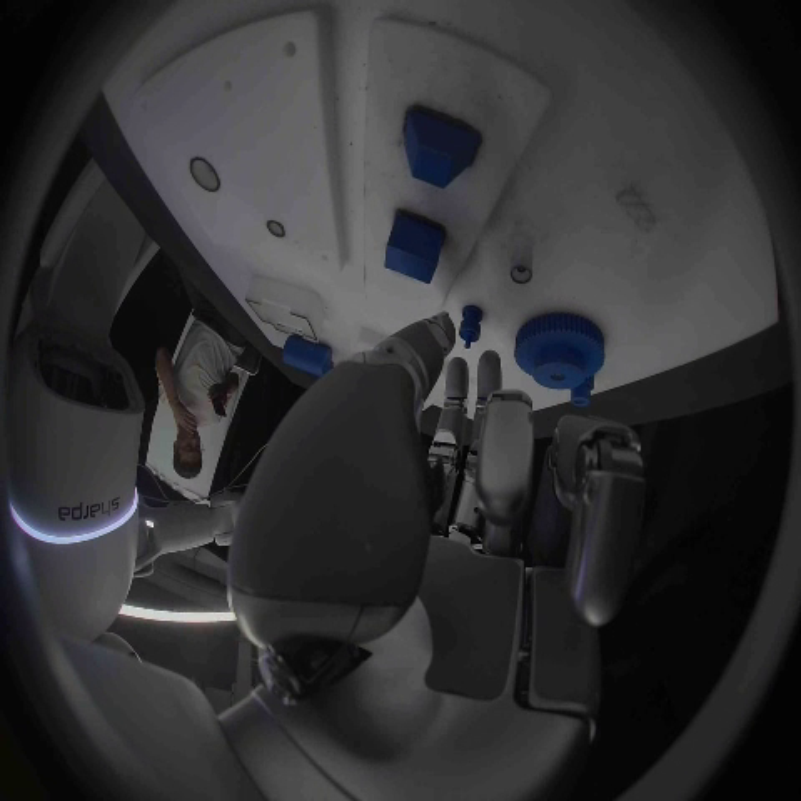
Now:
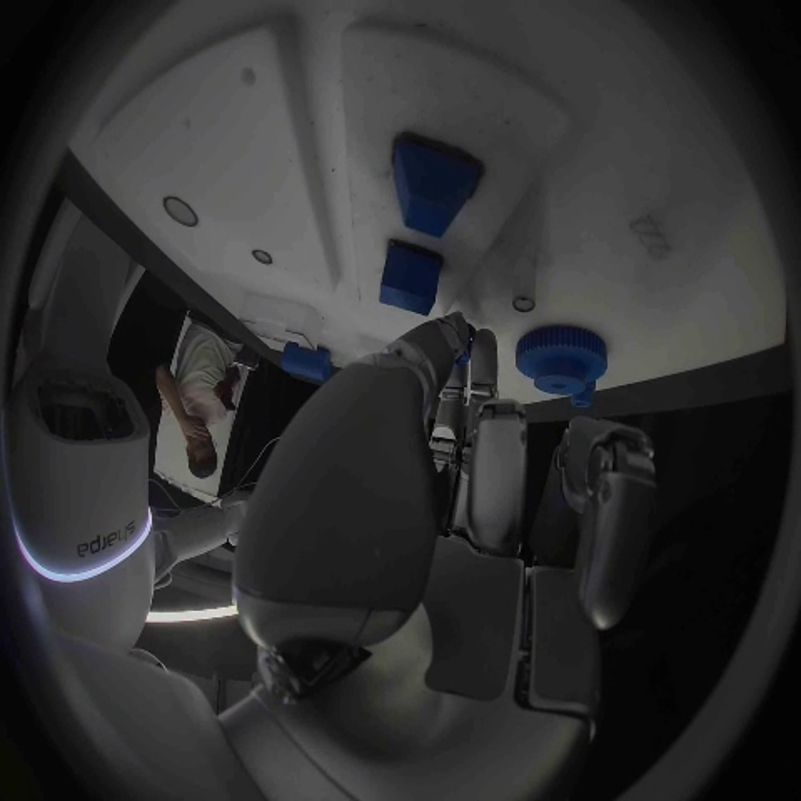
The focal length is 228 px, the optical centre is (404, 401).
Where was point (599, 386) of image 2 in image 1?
[598, 386]
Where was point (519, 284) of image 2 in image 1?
[516, 256]
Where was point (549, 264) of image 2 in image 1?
[545, 242]
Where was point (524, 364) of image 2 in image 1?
[523, 354]
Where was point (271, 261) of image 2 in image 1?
[283, 233]
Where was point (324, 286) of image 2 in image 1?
[331, 264]
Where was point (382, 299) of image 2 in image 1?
[388, 266]
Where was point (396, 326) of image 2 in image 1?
[394, 318]
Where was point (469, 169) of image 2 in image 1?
[469, 137]
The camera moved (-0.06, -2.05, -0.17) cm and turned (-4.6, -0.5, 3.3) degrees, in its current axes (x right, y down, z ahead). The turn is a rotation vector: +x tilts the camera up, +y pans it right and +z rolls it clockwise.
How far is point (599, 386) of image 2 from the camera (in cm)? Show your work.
Match in image 1: (598, 386)
Lens distortion: too large to triangulate
Estimated depth ≈ 15.2 cm
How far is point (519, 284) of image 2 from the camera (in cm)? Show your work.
Match in image 1: (516, 256)
Lens distortion: too large to triangulate
Estimated depth ≈ 7.7 cm
